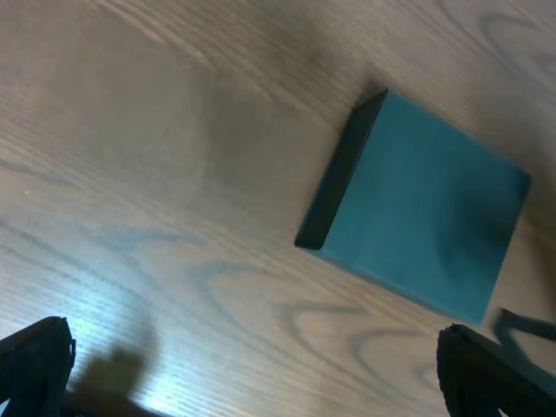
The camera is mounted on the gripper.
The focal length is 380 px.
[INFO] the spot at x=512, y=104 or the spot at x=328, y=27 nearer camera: spot at x=328, y=27
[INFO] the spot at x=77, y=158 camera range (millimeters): 381
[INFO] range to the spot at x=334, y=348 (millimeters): 451
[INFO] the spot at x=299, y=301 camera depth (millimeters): 441
